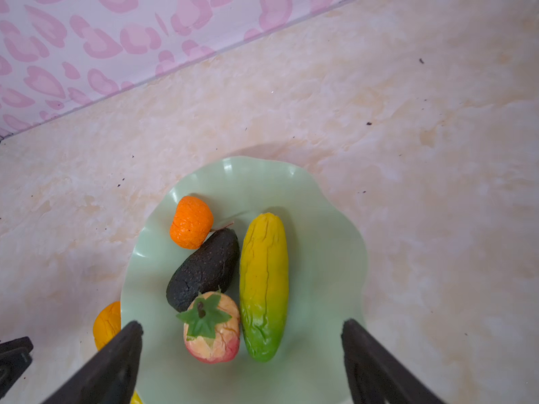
Treating the picture as a map oriented with north at the top, which is further south: the strawberry @ x=213, y=330 or the dark avocado? Answer: the strawberry
Calling sorted(objects, key=lambda o: o.y) on pixel coordinates with y pointing down, which is last, the strawberry @ x=213, y=330 or the dark avocado? Answer: the strawberry
